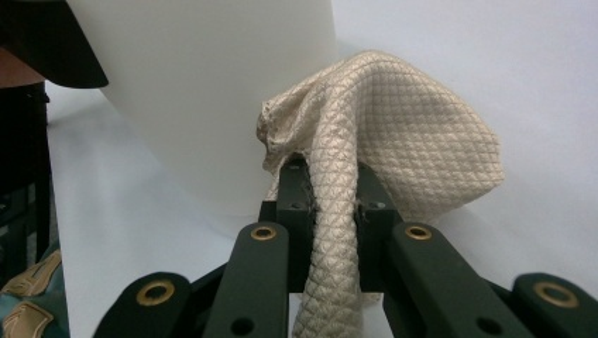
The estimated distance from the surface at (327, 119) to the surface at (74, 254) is 16.5 centimeters.
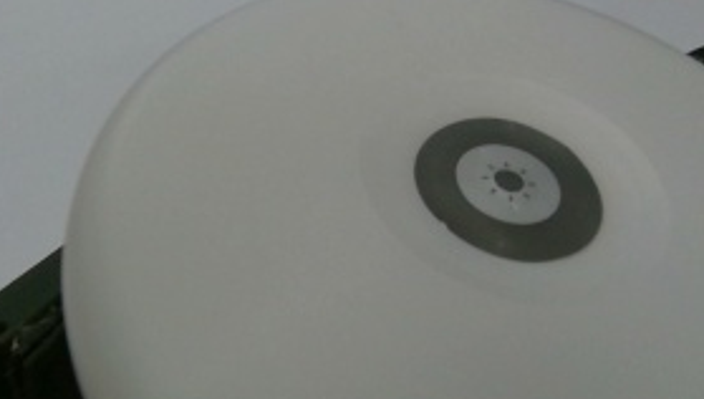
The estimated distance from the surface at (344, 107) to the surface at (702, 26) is 34.7 centimeters.
